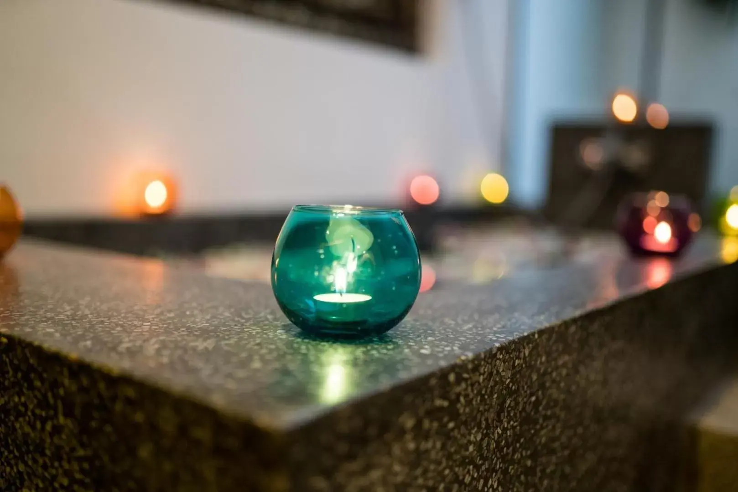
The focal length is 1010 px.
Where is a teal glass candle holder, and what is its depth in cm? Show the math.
Position in the image: (345, 270)
Edge pixels: (272, 264), (419, 274)
Span in the image = √((419 - 272)² + (274 - 264)²) = 147 px
Actual span ≈ 9.0 cm
Distance = focal length · actual span / span in the image = 1010 · 9.0 / 147 = 61.8 cm
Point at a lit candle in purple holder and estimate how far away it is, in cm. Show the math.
Position in the image: (657, 222)
Edge pixels: (615, 220), (700, 226)
Span in the image = √((700 - 615)² + (226 - 220)²) = 85 px
Actual span ≈ 9.4 cm
Distance = focal length · actual span / span in the image = 1010 · 9.4 / 85 = 111.7 cm
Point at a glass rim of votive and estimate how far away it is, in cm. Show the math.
Position in the image: (347, 210)
Edge pixels: (292, 207), (403, 213)
Span in the image = √((403 - 292)² + (213 - 207)²) = 111 px
Actual span ≈ 6.9 cm
Distance = focal length · actual span / span in the image = 1010 · 6.9 / 111 = 62.8 cm
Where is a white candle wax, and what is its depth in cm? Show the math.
Position in the image: (341, 297)
Edge pixels: (313, 297), (371, 298)
Span in the image = √((371 - 313)² + (298 - 297)²) = 58 px
Actual span ≈ 3.5 cm
Distance = focal length · actual span / span in the image = 1010 · 3.5 / 58 = 60.9 cm
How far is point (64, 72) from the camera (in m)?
1.243
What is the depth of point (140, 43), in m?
1.327
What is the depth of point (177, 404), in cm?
52.3
